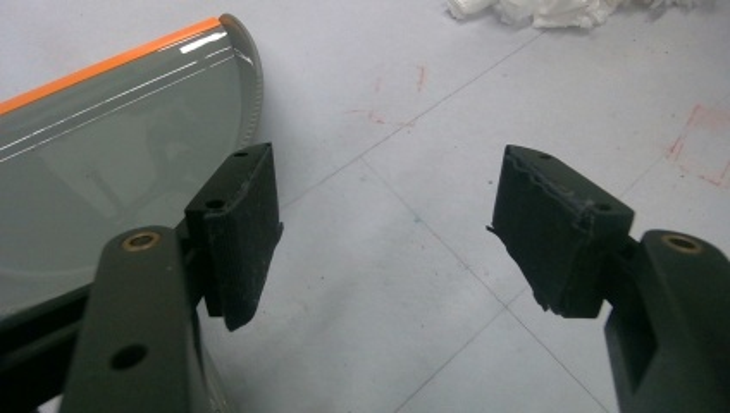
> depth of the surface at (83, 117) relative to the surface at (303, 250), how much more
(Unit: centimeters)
3.4 centimeters
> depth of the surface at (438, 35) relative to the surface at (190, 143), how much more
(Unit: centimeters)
3.3 centimeters
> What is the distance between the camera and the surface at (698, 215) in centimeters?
16.2 centimeters
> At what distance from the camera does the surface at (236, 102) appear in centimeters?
19.8 centimeters
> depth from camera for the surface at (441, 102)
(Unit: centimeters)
19.7 centimeters
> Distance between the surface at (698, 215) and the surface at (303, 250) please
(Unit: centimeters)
17.3 centimeters
